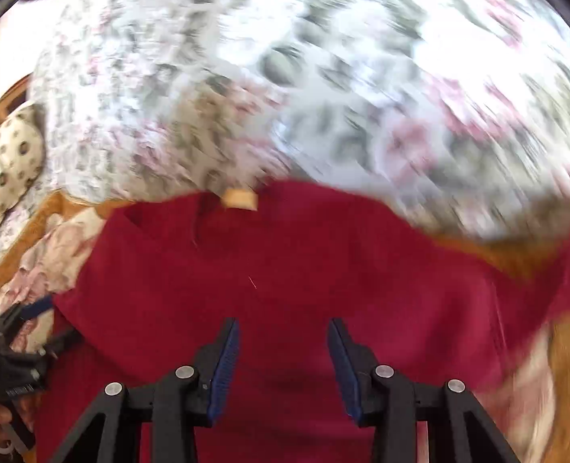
### Compute the depth of the surface at (277,231) in camera coordinates. I need it in cm. Reply in plain English.
The camera is separated from the surface at (277,231) by 23.7 cm.

### I'm trying to tell which is farther from the camera, the surface at (155,72) or the surface at (223,278). Reply in plain English.
From the camera's viewpoint, the farther of the surface at (155,72) and the surface at (223,278) is the surface at (155,72).

### Quick one: depth of the surface at (225,230)? I need it in cm. Reply in plain English.
The range from the camera to the surface at (225,230) is 25.6 cm.

### Which of the surface at (325,406) and the surface at (144,318) is at the front, depth-wise? Reply in plain English.
Looking at the surface at (325,406) and the surface at (144,318), what sits nearer the lens is the surface at (325,406).

### I'd like to know the distance between the surface at (223,278) and the surface at (351,371). I need it in cm. Reply in plain English.
The distance from the surface at (223,278) to the surface at (351,371) is 15.1 cm.

### Let me check the distance from the surface at (277,231) to the surface at (325,406). I need it in cm. Reply in plain English.
From the surface at (277,231) to the surface at (325,406) it is 16.1 cm.

